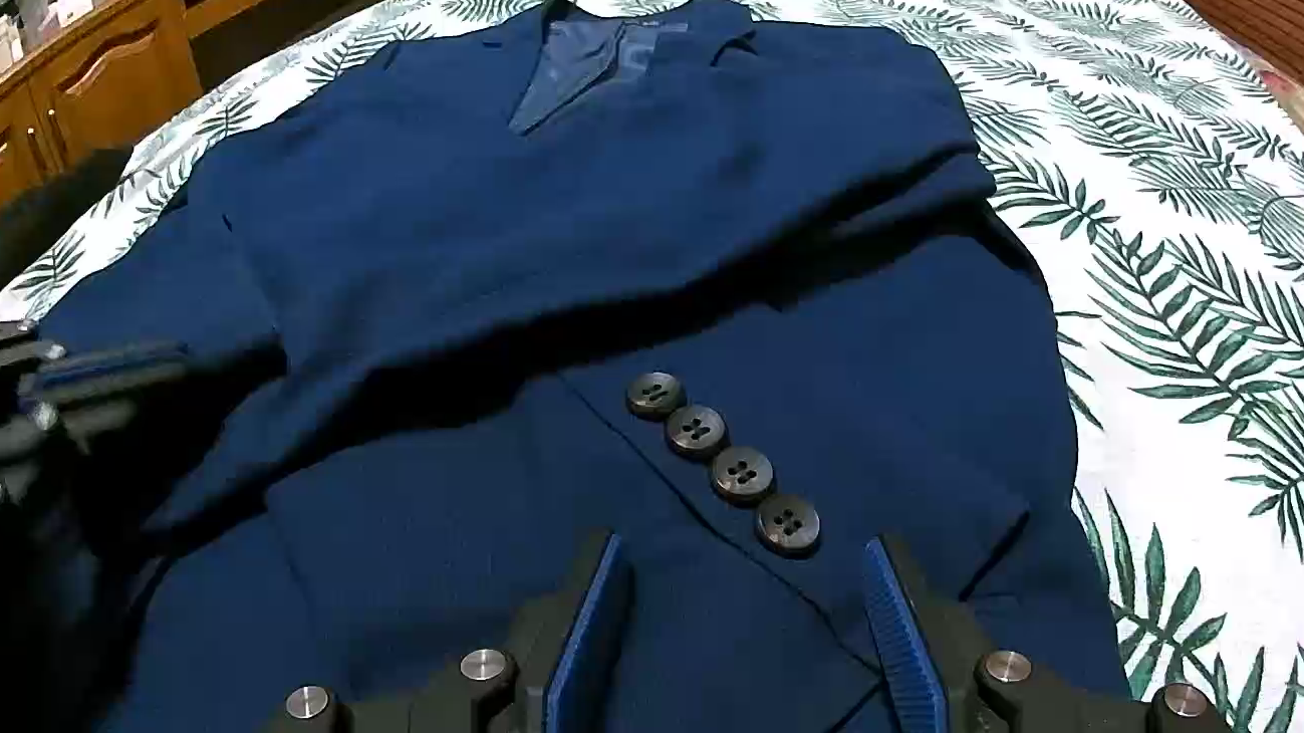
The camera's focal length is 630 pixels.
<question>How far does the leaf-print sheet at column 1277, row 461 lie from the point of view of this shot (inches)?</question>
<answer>5.1 in.</answer>
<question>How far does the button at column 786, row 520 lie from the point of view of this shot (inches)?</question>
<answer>4.4 in.</answer>
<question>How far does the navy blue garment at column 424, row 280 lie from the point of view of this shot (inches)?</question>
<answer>5.8 in.</answer>
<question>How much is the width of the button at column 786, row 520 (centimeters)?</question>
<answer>1.1 cm.</answer>
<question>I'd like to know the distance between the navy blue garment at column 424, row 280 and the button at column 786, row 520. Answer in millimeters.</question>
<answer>111 mm.</answer>
